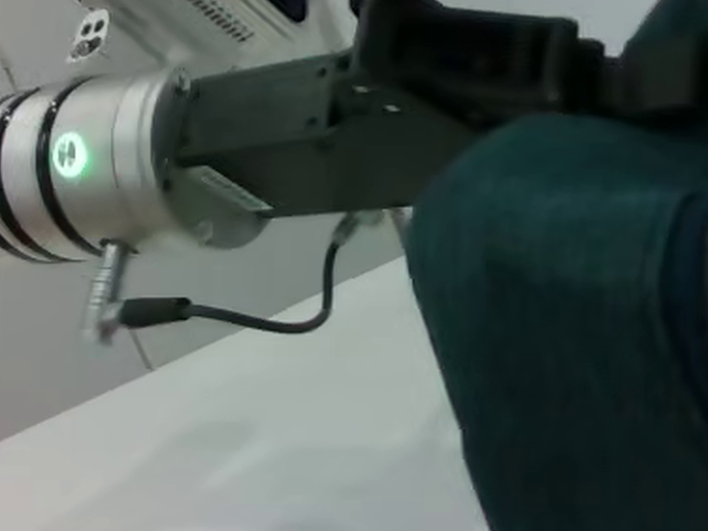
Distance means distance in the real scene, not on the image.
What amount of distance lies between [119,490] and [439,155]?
31.2 cm

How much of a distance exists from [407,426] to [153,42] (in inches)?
8.13

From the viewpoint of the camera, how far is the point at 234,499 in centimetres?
47.6

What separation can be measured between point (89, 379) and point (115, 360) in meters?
0.045

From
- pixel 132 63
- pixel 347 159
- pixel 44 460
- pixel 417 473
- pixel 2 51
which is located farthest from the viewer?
pixel 2 51

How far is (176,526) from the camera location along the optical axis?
472 millimetres

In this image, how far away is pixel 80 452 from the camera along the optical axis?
1.925 feet

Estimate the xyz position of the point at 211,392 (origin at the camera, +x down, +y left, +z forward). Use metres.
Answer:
(0.067, 0.075, 0.601)

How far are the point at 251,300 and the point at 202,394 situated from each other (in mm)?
1048

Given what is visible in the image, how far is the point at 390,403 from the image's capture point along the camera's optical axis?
51.2 centimetres

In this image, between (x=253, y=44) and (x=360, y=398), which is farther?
(x=360, y=398)

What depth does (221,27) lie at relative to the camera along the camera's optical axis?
35.9 cm

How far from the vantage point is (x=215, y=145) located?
305mm

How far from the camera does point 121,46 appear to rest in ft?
1.142

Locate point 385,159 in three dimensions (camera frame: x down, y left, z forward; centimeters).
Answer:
(-2.6, -0.8, 28.0)

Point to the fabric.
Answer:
[652,394]

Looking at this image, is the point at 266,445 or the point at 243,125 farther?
the point at 266,445

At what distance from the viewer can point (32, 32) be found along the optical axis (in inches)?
57.48
